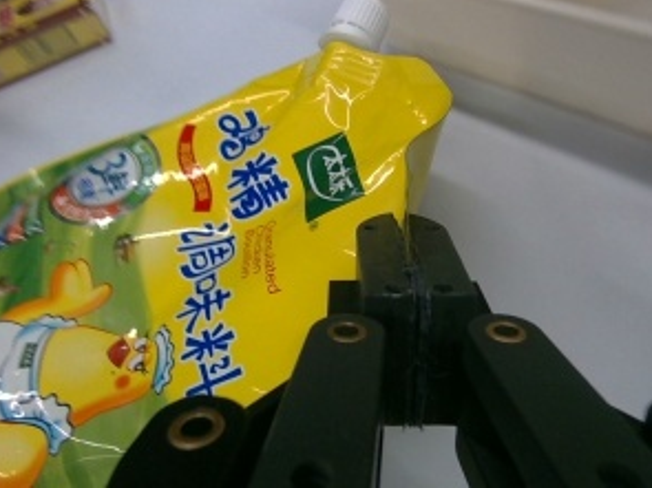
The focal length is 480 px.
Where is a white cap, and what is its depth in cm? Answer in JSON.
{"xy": [361, 18], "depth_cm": 17.3}
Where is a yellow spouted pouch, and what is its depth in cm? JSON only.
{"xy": [127, 294], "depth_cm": 14.8}
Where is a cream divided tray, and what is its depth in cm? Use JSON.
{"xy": [646, 40], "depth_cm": 14.0}
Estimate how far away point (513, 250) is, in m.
0.164
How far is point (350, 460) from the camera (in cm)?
4.7
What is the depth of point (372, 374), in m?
0.061
